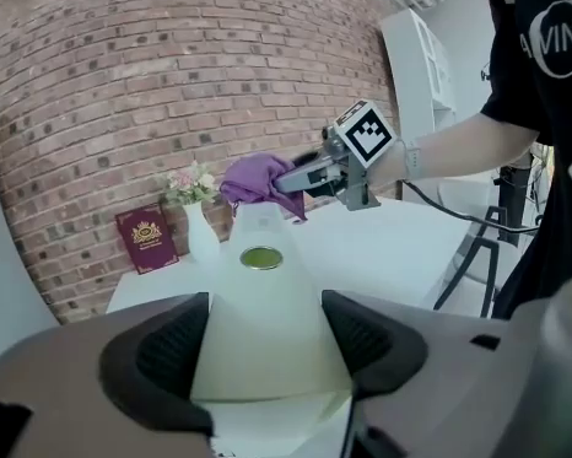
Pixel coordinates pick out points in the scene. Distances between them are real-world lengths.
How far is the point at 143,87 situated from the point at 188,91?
0.161 meters

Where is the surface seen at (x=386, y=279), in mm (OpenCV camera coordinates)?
(241, 125, 428)

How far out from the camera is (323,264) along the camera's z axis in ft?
1.707

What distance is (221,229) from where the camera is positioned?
0.714 m

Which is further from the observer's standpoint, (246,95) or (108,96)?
(246,95)

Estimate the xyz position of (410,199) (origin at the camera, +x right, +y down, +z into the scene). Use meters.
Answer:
(0.963, -0.202, 1.301)

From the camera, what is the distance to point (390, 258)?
493 millimetres

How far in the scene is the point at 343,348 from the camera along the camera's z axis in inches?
3.83

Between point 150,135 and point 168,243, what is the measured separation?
0.380 metres

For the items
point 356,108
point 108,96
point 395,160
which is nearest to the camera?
point 356,108

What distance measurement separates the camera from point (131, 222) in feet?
1.592

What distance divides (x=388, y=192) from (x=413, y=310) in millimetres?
1457

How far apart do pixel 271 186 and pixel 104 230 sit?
2.086ft

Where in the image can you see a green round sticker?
[262, 258]

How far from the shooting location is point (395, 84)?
990 millimetres

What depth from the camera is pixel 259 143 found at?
27.24 inches

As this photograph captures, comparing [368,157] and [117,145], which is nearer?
[368,157]

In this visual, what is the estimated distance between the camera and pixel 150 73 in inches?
15.44
